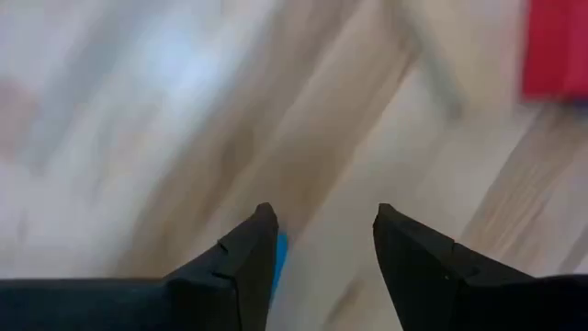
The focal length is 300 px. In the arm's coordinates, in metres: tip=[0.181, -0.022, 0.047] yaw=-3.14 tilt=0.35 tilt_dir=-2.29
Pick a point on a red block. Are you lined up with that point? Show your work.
Red block: pixel (556, 58)
Going straight down, the gripper lands at: (295, 197)
Error right in the picture ≈ 0.142 m
Error up in the picture ≈ 0.074 m
Picture right, in the arm's axes = (cos(yaw), sin(yaw)) = (cos(-3.14), sin(-3.14)) = (-1.000, -0.002)
Picture up, in the arm's axes = (-sin(yaw), cos(yaw)) = (0.002, -1.000)
Move = error right × picture right + error up × picture up = 0.142 × (-1.000, -0.002) + 0.074 × (0.002, -1.000) = (-0.142, -0.074) m
Goal = tip + move = (0.181, -0.022) + (-0.142, -0.074) = (0.039, -0.096) m
Distance to move = √((-0.142)² + (-0.074)²) = 0.160 m
Lined up (within 0.02 m)? 0.160 ≥ 0.02, so no
